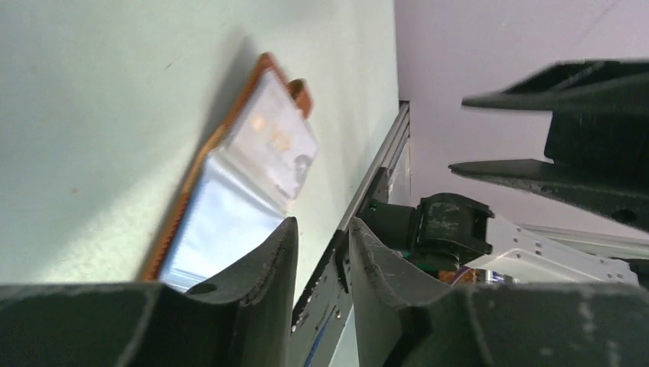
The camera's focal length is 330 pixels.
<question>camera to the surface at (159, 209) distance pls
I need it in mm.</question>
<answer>161 mm</answer>
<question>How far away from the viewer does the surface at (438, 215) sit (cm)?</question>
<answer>39.3 cm</answer>
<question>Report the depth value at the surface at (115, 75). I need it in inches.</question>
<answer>5.3 in</answer>
